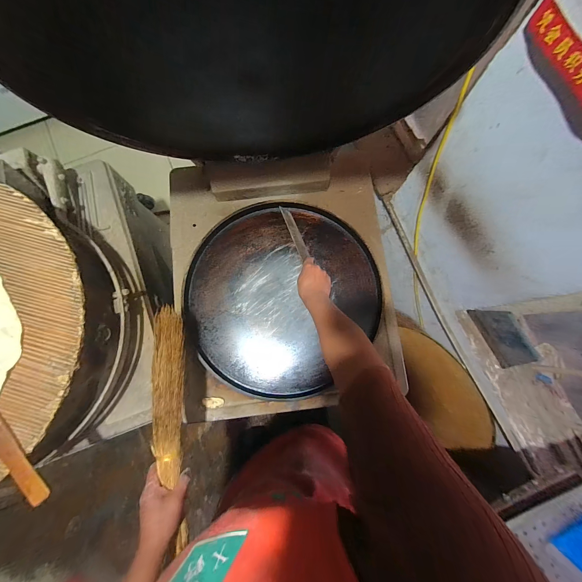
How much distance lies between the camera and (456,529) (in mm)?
232

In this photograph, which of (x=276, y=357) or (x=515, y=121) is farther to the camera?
(x=276, y=357)

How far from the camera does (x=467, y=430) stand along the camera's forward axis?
93.4 cm

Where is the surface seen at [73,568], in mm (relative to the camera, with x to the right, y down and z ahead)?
(-1085, 1386, 1310)

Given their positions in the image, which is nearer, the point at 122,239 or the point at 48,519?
the point at 122,239

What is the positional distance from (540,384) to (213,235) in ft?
3.454

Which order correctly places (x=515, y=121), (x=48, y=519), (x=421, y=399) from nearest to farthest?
(x=515, y=121) → (x=421, y=399) → (x=48, y=519)

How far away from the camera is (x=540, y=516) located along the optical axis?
57.7 centimetres

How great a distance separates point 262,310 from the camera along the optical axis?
0.717 metres

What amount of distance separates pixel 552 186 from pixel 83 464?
2053 millimetres

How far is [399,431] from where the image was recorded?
0.999 feet

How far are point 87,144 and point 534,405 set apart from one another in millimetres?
2731

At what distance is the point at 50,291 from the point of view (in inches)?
20.18

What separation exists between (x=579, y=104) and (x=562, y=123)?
0.035m

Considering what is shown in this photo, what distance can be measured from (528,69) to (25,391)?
3.293 ft

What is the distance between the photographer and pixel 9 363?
486 mm

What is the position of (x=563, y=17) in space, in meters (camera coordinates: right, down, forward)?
(0.350, -0.351, 0.331)

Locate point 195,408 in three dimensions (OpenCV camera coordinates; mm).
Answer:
(-259, 318, 706)

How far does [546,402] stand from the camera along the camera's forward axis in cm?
75.5

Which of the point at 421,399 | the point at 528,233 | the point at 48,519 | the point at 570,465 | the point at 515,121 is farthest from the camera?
the point at 48,519

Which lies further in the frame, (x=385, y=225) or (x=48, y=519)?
(x=48, y=519)

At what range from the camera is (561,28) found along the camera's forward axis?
0.335m

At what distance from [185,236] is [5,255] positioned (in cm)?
37.2
